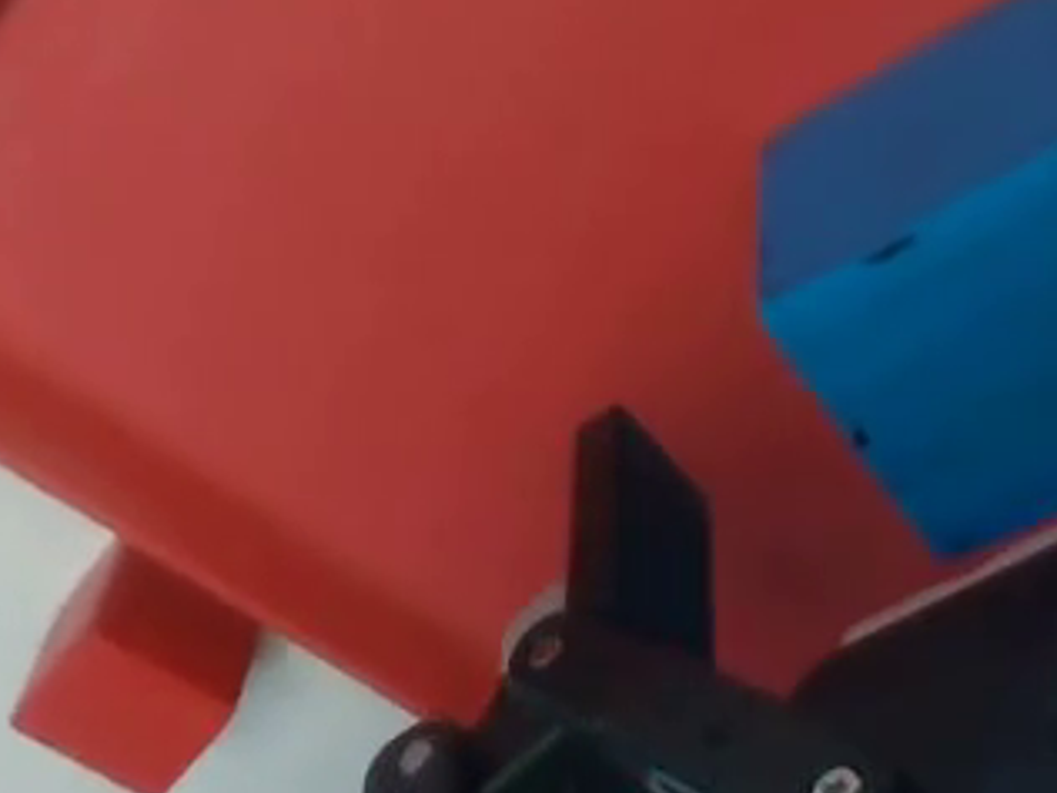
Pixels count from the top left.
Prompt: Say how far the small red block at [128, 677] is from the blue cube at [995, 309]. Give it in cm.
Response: 16.4 centimetres

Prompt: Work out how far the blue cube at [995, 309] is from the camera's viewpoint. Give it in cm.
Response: 23.5 centimetres

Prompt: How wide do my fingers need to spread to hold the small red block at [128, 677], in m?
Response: 0.034 metres

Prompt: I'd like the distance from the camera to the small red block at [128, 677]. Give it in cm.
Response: 32.9 centimetres

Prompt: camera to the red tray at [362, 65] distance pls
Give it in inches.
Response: 11.4 inches

